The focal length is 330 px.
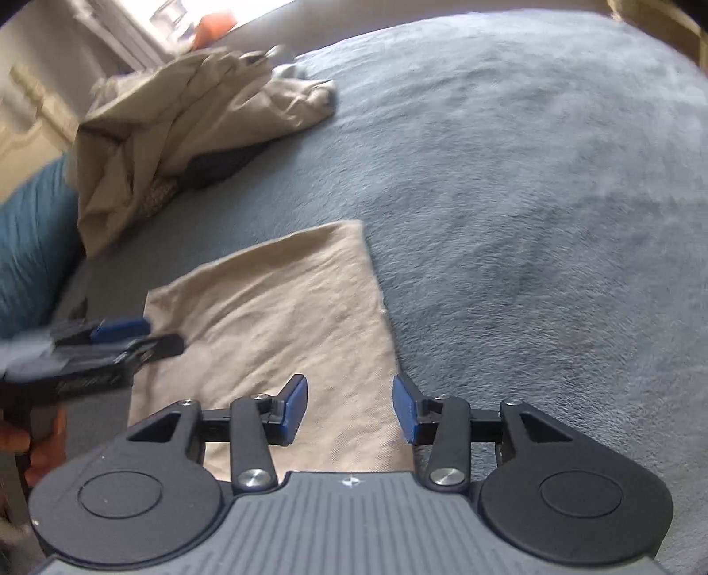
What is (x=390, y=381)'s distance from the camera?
0.18m

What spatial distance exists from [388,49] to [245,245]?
0.47 meters

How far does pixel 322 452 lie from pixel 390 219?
18.2cm

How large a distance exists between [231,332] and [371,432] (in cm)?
13.3

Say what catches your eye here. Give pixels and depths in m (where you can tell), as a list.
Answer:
- teal pillow (31, 247)
- folded beige cloth (275, 309): 0.231 m
- dark garment (217, 166): 0.418 m

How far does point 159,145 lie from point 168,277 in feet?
0.82

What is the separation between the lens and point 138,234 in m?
0.47

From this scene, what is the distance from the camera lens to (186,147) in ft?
1.38

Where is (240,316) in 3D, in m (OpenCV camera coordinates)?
(-0.086, 0.007, 0.242)

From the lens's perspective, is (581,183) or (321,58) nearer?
(581,183)

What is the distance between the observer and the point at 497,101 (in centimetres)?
29.3

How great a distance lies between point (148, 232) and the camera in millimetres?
459

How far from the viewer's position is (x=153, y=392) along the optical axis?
0.24 m

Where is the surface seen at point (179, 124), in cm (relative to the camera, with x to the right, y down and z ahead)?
(-27.6, -28.9, 41.7)

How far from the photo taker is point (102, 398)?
1.048 ft

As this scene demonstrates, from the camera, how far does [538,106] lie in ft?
0.88

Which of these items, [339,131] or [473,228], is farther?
[339,131]

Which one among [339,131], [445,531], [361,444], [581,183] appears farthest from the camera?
[339,131]
